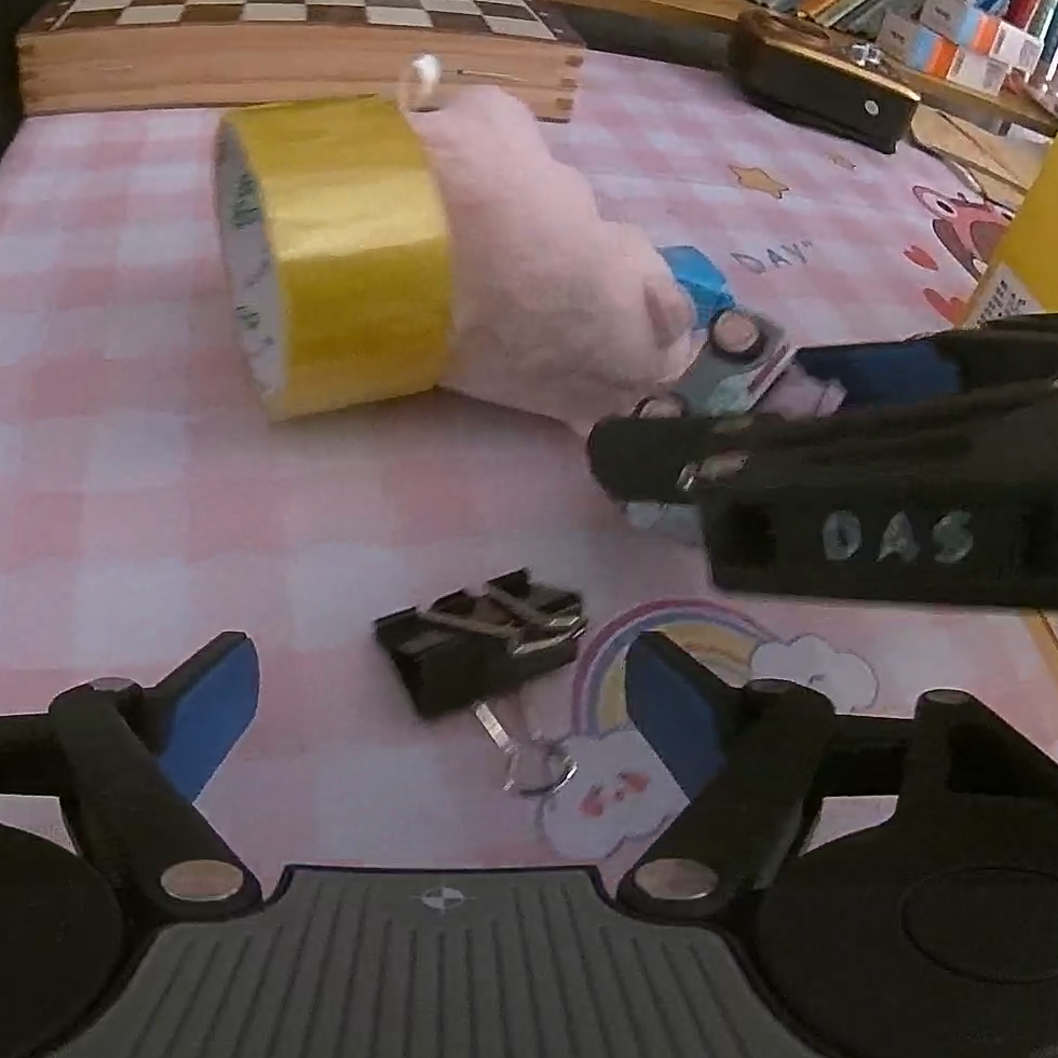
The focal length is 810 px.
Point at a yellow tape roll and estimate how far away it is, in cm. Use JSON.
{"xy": [350, 277], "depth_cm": 18.0}
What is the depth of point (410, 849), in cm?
15.2
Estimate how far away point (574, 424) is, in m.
0.233
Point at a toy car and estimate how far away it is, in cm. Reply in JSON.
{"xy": [728, 375], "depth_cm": 18.0}
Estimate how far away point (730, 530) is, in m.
0.110
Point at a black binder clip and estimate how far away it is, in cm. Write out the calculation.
Position in the image: (479, 639)
Opposite edges: (398, 672), (584, 604)
Size in pixels = sqrt((584 - 398)**2 + (672 - 604)**2) = 198 px
True size ~ 4.5 cm
Depth = focal length * true size / size in pixels = 810 * 4.5 / 198 = 18.4 cm
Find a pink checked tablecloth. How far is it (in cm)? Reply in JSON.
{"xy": [91, 493], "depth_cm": 20.2}
